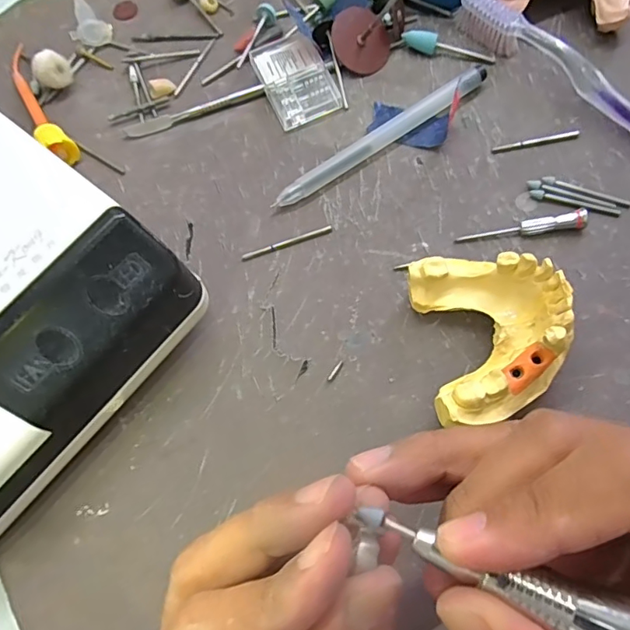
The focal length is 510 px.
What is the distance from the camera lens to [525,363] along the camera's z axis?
18.8 cm

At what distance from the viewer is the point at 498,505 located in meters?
0.110

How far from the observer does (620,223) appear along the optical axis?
0.232 metres

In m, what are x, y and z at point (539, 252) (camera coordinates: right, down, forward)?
(0.103, -0.029, 0.230)

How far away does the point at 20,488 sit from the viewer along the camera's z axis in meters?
0.184

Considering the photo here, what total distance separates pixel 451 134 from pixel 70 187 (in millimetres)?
176

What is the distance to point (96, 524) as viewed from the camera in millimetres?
206

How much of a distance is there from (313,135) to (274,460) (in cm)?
16.2

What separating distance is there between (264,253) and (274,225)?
16 mm

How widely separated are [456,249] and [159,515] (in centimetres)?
17.2

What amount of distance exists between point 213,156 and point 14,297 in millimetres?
129

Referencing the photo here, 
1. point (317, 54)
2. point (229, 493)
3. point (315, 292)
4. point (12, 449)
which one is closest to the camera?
point (12, 449)

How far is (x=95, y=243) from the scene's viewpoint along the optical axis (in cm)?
17.5

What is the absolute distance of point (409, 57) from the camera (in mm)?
279

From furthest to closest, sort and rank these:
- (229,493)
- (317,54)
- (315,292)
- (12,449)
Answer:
(317,54) > (315,292) > (229,493) > (12,449)

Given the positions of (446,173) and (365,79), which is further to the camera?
(365,79)

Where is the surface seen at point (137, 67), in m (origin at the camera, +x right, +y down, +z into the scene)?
(-0.095, -0.133, 0.290)

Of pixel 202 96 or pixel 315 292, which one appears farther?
pixel 202 96

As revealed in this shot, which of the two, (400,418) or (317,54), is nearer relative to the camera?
(400,418)

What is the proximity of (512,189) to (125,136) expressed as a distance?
7.77 inches

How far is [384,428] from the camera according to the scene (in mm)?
209

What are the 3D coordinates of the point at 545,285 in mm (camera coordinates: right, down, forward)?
(88, -11, 190)

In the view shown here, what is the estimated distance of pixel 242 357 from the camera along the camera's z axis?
0.226 metres
